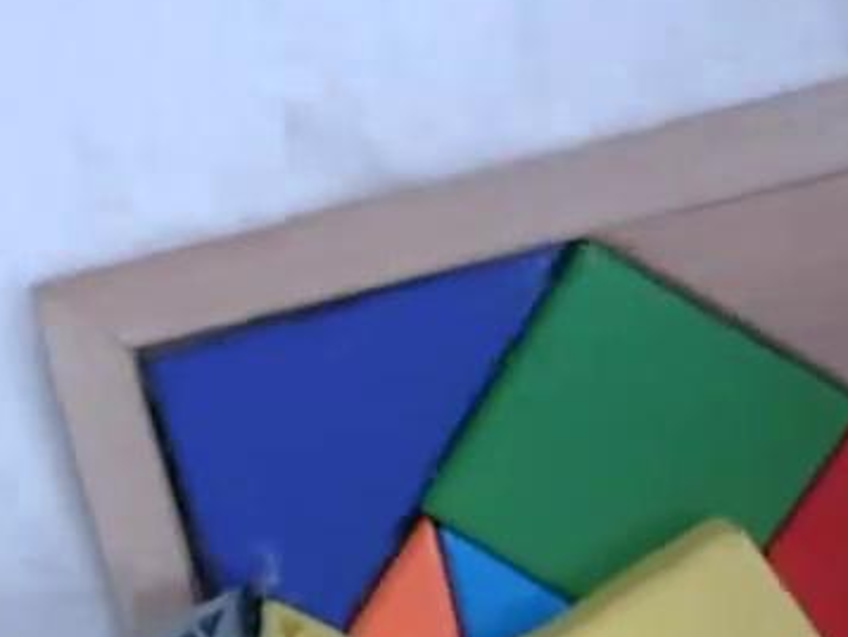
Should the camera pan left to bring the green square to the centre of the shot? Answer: No
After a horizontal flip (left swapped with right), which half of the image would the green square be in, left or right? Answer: Left
